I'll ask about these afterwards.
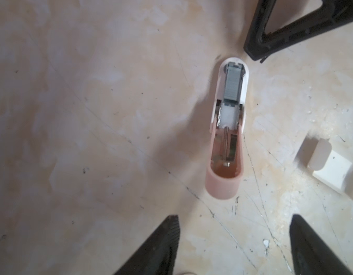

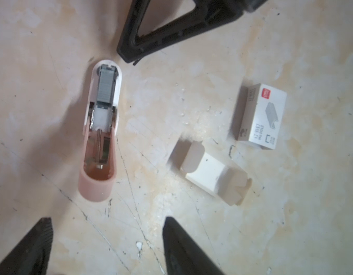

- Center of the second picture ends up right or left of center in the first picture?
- Right
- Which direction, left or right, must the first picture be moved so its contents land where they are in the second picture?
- Left
